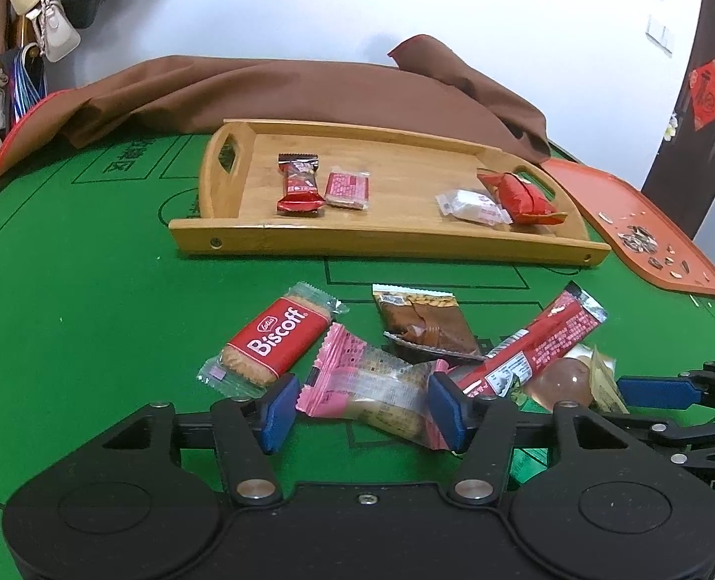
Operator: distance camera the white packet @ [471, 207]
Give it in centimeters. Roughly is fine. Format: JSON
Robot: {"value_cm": 30}
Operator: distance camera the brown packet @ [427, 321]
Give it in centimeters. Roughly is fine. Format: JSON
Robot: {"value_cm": 20}
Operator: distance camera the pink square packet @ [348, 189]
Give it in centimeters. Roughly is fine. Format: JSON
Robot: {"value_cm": 31}
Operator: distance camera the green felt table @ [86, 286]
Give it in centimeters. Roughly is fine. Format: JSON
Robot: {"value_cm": 20}
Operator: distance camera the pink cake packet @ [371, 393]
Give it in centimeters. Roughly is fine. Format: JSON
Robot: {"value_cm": 15}
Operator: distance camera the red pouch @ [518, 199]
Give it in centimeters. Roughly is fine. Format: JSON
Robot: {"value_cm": 32}
